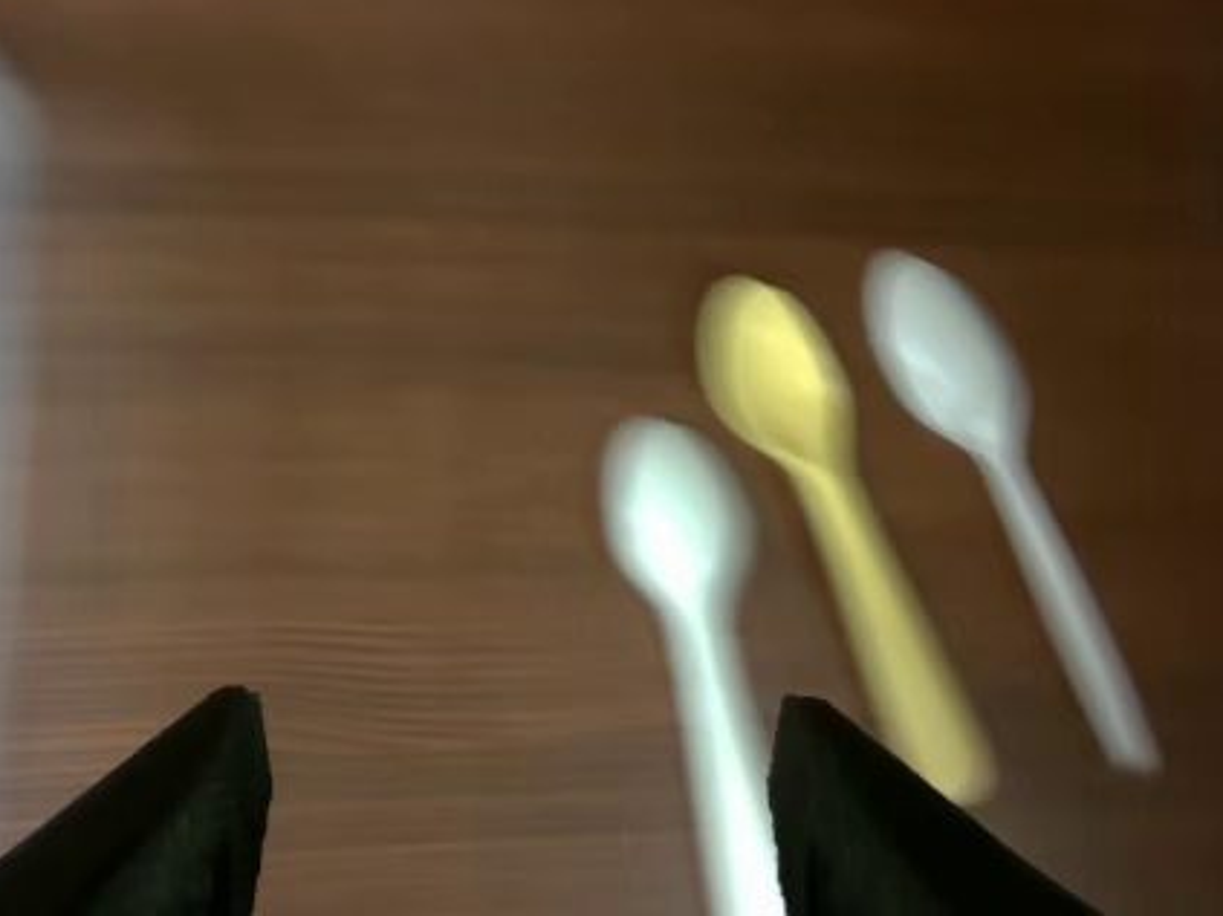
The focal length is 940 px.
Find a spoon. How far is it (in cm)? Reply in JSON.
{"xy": [941, 348], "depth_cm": 28.5}
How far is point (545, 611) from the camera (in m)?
0.259
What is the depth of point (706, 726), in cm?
26.3
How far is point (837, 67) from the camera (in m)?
0.288
